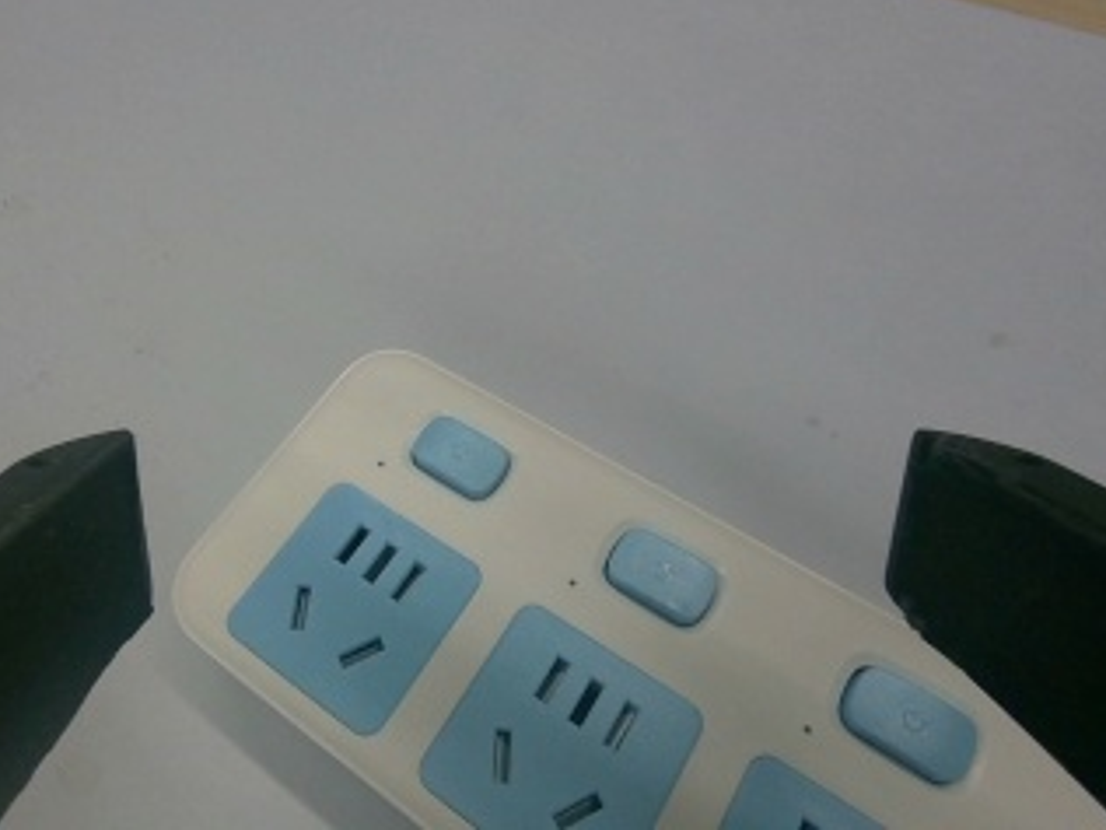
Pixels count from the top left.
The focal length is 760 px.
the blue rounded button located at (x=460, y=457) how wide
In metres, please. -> Something like 0.011 m.
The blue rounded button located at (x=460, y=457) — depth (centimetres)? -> I'd say 14.3 cm.
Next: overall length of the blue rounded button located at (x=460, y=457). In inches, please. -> I'd say 0.7 in.
